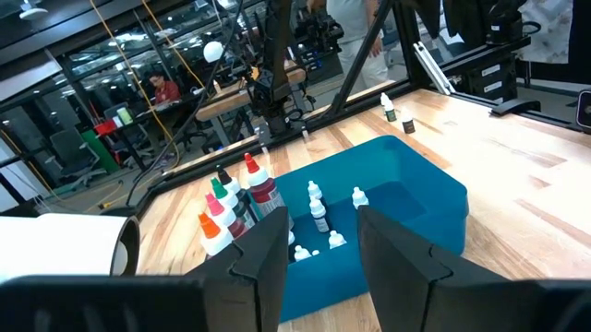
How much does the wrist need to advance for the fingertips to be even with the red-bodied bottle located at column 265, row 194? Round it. 25 centimetres
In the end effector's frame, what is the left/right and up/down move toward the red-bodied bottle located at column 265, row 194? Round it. 5 centimetres left, 11 centimetres down
